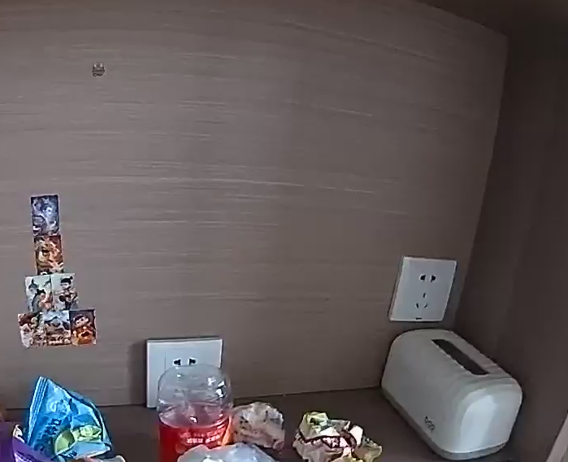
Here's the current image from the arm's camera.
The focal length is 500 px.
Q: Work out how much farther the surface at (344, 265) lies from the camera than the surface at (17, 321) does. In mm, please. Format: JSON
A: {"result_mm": 112}
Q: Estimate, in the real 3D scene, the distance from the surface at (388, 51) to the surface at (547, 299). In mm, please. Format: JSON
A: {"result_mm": 329}
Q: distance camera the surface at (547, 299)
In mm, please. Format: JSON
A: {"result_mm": 507}
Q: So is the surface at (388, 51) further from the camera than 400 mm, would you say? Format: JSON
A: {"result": true}
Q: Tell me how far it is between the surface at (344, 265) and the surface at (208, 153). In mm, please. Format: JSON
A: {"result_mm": 206}
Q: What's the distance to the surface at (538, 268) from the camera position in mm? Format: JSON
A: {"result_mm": 525}
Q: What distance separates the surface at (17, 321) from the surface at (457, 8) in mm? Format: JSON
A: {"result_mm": 593}
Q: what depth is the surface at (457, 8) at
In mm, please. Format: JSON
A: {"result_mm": 511}
